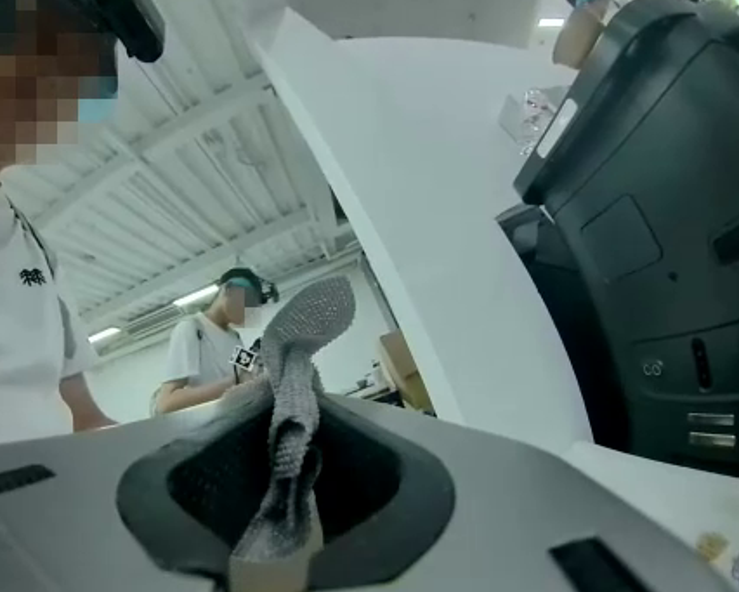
- Check: the cloth seen at 292,412 nearer than 0.06 m to camera?
= nope
- Check: the spot at 162,242 nearer than 3.1 m to camera?
= yep
- Check: the spot at 429,375 nearer than 0.23 m to camera?
= nope
- Check: the spot at 514,407 nearer than 0.3 m to camera?
= nope
- Check: the spot at 195,87 nearer than 2 m to camera?
= yep
- Check: the spot at 162,259 nearer than 4 m to camera?
= yep
- At what distance from the camera does the spot at 228,249 appear? Use m. Number only.
= 2.7
- Give me the direct distance from the cloth seen at 292,412 to the spot at 228,249. Use m. Number only.
= 3.1
